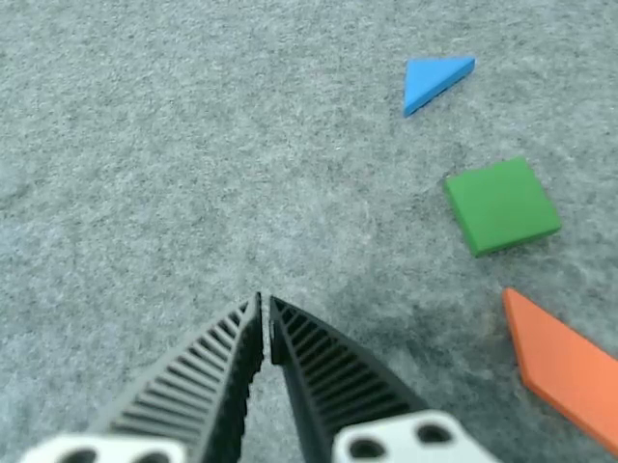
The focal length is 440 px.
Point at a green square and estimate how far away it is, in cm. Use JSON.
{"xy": [503, 206], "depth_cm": 18.2}
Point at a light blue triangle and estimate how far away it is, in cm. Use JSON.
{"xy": [430, 77], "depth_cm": 22.8}
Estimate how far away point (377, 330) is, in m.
0.176
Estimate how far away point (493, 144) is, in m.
0.212
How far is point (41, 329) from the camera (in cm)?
20.8
